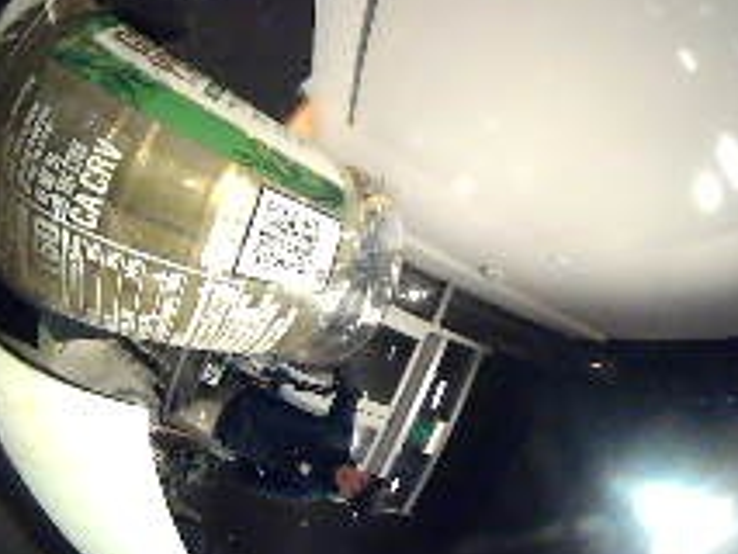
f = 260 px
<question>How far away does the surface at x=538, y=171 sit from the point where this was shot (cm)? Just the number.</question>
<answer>65.1</answer>
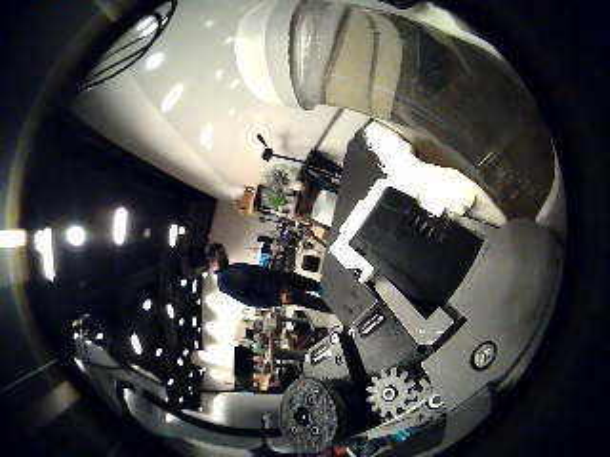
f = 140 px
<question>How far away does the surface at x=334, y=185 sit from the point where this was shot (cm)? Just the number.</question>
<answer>147.2</answer>
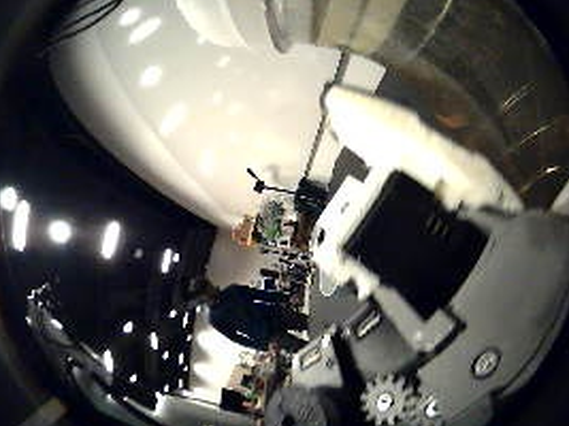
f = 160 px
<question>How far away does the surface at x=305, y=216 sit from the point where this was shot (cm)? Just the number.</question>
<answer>161.9</answer>
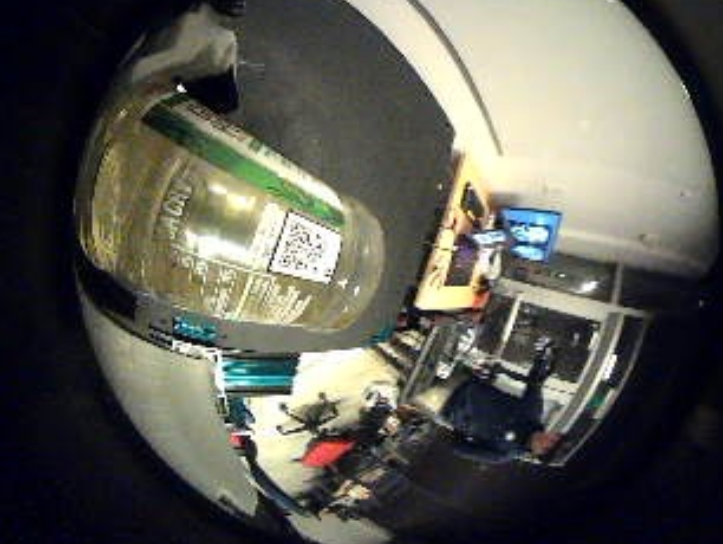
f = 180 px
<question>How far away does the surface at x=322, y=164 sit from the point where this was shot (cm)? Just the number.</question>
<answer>32.9</answer>
